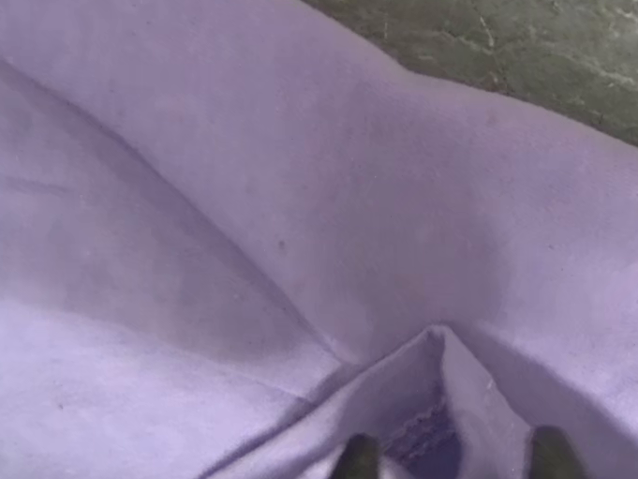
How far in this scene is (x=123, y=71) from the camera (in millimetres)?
111

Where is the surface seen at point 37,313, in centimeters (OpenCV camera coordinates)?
(-4.4, 1.0, 11.9)

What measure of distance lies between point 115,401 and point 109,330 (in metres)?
0.012

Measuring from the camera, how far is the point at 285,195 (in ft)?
0.379

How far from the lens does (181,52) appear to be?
4.29 inches

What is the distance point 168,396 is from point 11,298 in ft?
0.096

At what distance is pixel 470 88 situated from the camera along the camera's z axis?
11.0 centimetres

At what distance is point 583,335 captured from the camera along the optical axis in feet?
0.381

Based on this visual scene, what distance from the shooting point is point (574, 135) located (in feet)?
0.355

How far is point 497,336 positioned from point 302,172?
0.150 ft

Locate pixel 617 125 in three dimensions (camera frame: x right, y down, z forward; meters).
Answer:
(0.058, -0.020, 0.112)

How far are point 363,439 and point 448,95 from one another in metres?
0.054

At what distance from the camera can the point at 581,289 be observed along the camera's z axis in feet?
0.375

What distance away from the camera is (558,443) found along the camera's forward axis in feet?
0.280

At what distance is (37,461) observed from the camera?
0.129 m

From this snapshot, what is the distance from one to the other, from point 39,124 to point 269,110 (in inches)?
1.43

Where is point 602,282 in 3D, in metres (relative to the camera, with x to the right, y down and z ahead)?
(0.054, 0.008, 0.113)

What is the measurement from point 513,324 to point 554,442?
0.111 ft
